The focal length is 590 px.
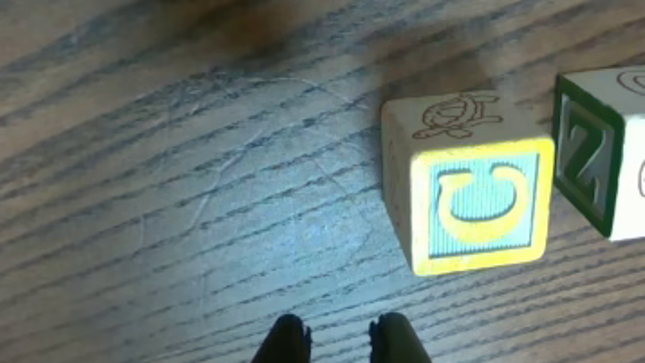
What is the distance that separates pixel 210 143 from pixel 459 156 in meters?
0.060

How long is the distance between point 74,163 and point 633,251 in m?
0.153

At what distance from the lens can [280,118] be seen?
13.9 cm

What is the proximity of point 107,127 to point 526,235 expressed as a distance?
97mm

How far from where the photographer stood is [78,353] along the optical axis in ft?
0.543

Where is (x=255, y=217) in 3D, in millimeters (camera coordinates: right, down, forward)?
(-17, 9, 151)

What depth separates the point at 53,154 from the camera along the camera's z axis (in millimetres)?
138

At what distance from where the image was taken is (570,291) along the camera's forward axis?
6.80 inches

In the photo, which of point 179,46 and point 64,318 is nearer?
point 179,46

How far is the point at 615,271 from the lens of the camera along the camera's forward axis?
17.1 centimetres

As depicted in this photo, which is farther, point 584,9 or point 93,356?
point 93,356

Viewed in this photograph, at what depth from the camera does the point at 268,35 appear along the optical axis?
13.0 centimetres

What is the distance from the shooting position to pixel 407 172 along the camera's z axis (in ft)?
0.386

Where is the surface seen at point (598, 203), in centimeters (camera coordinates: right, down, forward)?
(6.1, 0.5, 13.0)

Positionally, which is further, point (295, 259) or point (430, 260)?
point (295, 259)

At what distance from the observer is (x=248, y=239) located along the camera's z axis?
0.154 meters

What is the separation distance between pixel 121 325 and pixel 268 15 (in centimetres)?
9.3

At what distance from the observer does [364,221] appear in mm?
155

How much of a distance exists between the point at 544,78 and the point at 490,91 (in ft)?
0.048

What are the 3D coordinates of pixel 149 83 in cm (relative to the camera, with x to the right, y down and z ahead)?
(-3.9, -2.2, 13.3)

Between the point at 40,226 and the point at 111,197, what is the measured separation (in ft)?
0.063
